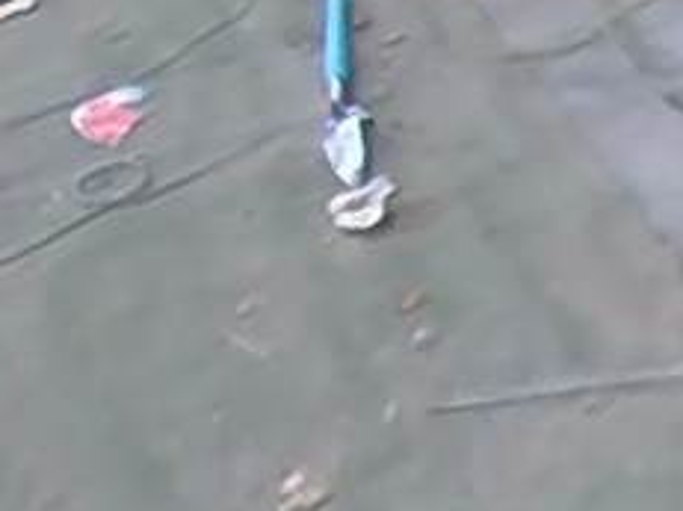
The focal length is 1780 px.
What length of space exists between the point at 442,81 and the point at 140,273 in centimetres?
19.6

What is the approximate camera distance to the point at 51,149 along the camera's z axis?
919 mm

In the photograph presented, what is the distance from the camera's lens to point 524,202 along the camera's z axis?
2.685 feet

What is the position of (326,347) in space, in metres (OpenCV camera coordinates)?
(-0.006, 0.039, 0.753)

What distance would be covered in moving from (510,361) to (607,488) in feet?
0.326

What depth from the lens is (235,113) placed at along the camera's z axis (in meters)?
0.925

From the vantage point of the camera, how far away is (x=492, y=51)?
928mm

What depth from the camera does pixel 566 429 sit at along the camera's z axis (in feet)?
2.201

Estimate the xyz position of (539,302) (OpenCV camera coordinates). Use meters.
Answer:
(0.085, 0.020, 0.758)

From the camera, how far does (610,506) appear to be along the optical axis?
0.632 metres

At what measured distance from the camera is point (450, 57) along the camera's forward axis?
93.0 centimetres

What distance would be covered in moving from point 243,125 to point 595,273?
227 millimetres

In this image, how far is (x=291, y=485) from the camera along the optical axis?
67.6cm

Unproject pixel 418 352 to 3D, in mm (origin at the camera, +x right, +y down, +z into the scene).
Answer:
(32, 41, 742)

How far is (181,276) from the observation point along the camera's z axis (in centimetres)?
80.1
